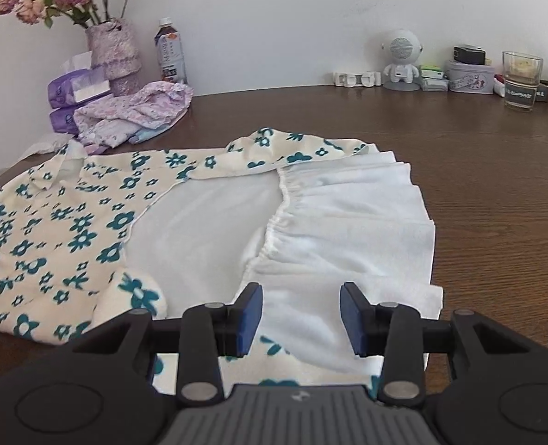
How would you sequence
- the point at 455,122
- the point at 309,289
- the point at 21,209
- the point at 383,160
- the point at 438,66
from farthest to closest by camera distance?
the point at 438,66
the point at 455,122
the point at 21,209
the point at 383,160
the point at 309,289

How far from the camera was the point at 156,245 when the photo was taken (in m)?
0.29

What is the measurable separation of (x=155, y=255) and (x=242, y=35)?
0.64 m

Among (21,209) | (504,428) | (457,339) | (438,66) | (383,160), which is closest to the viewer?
(504,428)

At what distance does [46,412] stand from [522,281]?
0.868ft

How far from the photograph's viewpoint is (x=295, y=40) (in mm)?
708

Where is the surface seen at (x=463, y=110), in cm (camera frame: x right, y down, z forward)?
(32.7, -19.4, 51.5)

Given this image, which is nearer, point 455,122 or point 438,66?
point 455,122

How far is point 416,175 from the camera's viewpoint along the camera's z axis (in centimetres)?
34.1

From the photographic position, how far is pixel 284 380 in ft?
0.53

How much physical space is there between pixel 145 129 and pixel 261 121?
20.7cm

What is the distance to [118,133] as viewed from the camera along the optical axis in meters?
0.55

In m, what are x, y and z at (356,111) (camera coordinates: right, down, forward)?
(0.137, -0.187, 0.547)

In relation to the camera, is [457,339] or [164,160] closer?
[457,339]

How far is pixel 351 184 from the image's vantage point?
12.58 inches

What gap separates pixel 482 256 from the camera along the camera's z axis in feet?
0.75

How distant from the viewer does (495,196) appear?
0.29m

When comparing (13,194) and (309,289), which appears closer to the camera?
(309,289)

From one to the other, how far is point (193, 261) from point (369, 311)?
0.19m

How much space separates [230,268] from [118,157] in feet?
1.03

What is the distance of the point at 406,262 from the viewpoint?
22.6cm

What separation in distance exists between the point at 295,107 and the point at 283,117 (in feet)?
0.19

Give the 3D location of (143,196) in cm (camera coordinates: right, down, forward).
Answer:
(-14.7, -2.7, 36.7)
